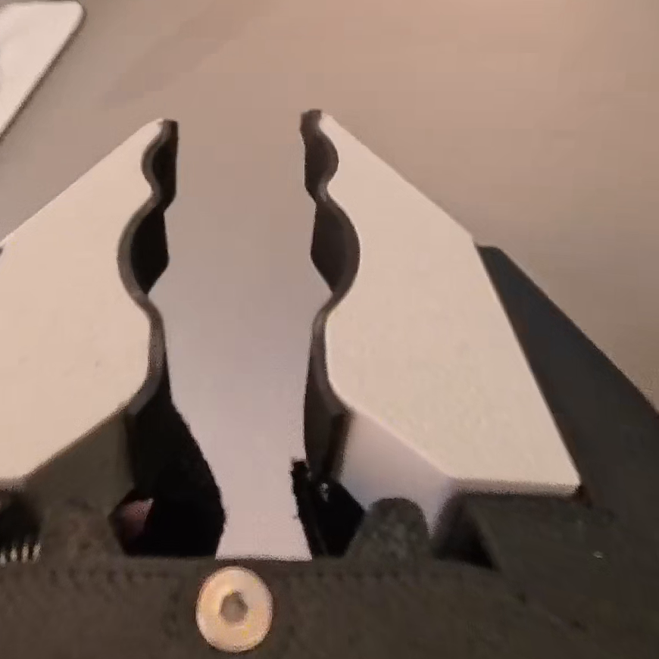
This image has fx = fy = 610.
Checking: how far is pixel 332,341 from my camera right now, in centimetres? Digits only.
8
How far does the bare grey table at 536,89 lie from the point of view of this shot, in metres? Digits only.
0.22
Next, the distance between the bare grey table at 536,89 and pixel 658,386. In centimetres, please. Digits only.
11
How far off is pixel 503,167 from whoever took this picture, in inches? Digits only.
9
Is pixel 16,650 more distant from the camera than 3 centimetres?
yes
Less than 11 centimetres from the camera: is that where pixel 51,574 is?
yes
